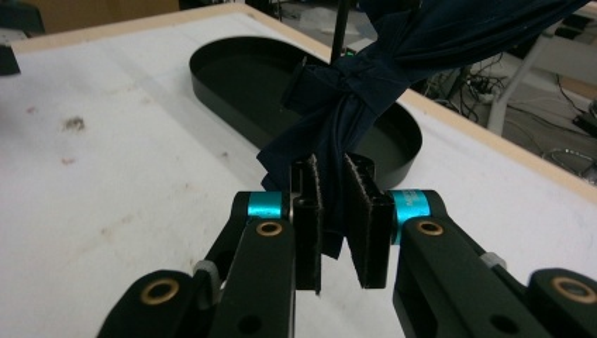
distance from camera to the tray at (233, 66) ... 41.6 cm
the dark blue cloth at (365, 85) camera distance ... 10.9 cm
proximity winner point (304, 247) vs point (544, 114) ... Point (304, 247)
shallower of point (114, 189) and point (318, 299) ... Point (318, 299)
sensor-to-point (258, 182) distance ... 27.9 cm
